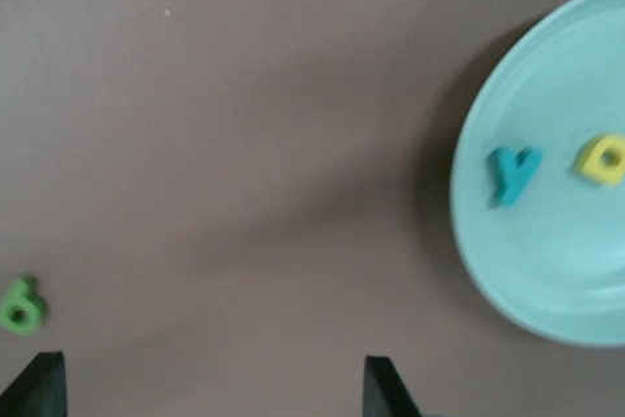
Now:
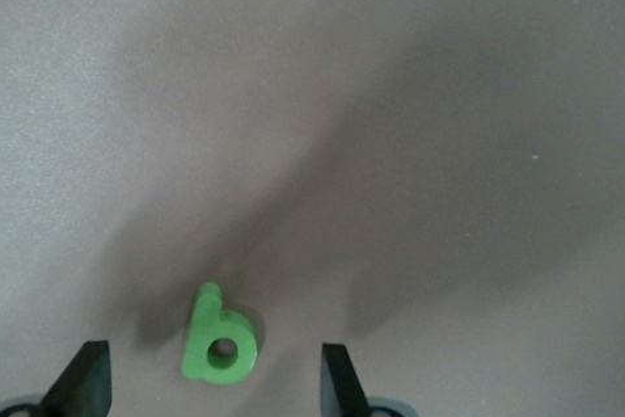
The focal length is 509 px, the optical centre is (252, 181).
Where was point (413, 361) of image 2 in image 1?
[127, 363]
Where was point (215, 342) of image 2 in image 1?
[19, 309]
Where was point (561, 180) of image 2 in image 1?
[240, 300]
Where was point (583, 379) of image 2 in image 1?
[221, 412]
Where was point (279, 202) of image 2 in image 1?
[81, 250]
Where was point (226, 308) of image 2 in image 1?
[32, 293]
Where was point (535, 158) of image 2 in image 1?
[229, 283]
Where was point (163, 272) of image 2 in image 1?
[4, 260]
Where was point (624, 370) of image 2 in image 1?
[245, 416]
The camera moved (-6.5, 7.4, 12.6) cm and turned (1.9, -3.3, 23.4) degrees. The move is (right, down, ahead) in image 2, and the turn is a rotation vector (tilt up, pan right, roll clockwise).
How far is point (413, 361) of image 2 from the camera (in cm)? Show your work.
Same point in image 1: (127, 363)
Lens distortion: small
Without the rotation = (127, 363) rotated by (-1.9, 3.3, -23.4) degrees = (241, 409)
Shift in x = 241 - 413 = -172 px
Pixels from centre = 241 - 252 = -11 px
Depth = (focal length × move right - pixels from centre × move ahead) / shift = (509 × (-6.5) - (-11) × 12.6) / (-172) = (-3308.5 - (-138.6)) / (-172) = -3169.9 / (-172) = 18.4 cm
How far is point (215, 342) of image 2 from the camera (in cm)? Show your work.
Same point in image 1: (19, 309)
Lens distortion: small
Without the rotation = (19, 309) rotated by (-1.9, 3.3, -23.4) degrees = (122, 400)
Shift in x = 122 - 215 = -93 px
Pixels from centre = 122 - 252 = -130 px
Depth = (focal length × move right - pixels from centre × move ahead) / shift = (509 × (-6.5) - (-130) × 12.6) / (-93) = (-3308.5 - (-1638)) / (-93) = -1670.5 / (-93) = 18.0 cm
